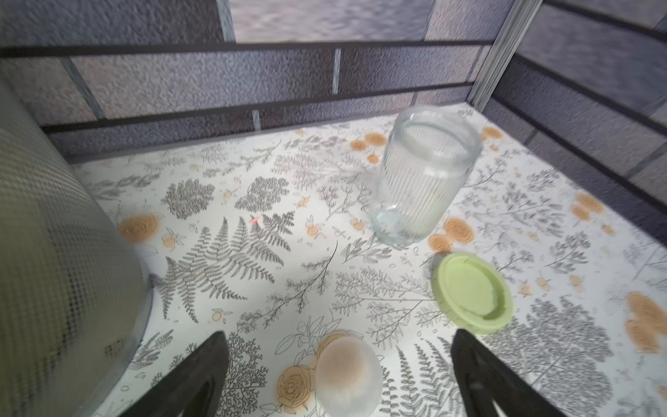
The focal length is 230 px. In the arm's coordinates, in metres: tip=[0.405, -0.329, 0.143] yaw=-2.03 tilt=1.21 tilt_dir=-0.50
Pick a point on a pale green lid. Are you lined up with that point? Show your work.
Pale green lid: pixel (471, 290)
Going straight down, the gripper lands at: (319, 388)
Gap right in the picture ≈ 0.160 m
Gap up in the picture ≈ 0.082 m
Picture right, in the arm's axes = (cos(yaw), sin(yaw)) = (cos(-2.03), sin(-2.03)) = (-0.443, -0.896)
Picture up, in the arm's axes = (-sin(yaw), cos(yaw)) = (0.896, -0.443)
Move = gap right × picture right + gap up × picture up = 0.160 × (-0.443, -0.896) + 0.082 × (0.896, -0.443) = (0.003, -0.180) m
Target = tip + move = (0.405, -0.329) + (0.003, -0.180) = (0.408, -0.509) m
Length of the move = √(0.003² + (-0.180)²) = 0.180 m
Lined up (within 0.02 m)? 0.180 ≥ 0.02, so no
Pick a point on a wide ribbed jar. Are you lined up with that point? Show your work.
Wide ribbed jar: pixel (422, 176)
Going straight down, the gripper lands at: (319, 388)
Gap right in the picture ≈ 0.074 m
Gap up in the picture ≈ 0.124 m
Picture right, in the arm's axes = (cos(yaw), sin(yaw)) = (cos(-2.03), sin(-2.03)) = (-0.443, -0.896)
Picture up, in the arm's axes = (-sin(yaw), cos(yaw)) = (0.896, -0.443)
Move = gap right × picture right + gap up × picture up = 0.074 × (-0.443, -0.896) + 0.124 × (0.896, -0.443) = (0.078, -0.121) m
Target = tip + move = (0.405, -0.329) + (0.078, -0.121) = (0.483, -0.450) m
Length of the move = √(0.078² + (-0.121)²) = 0.144 m
Lined up (within 0.02 m)? 0.144 ≥ 0.02, so no
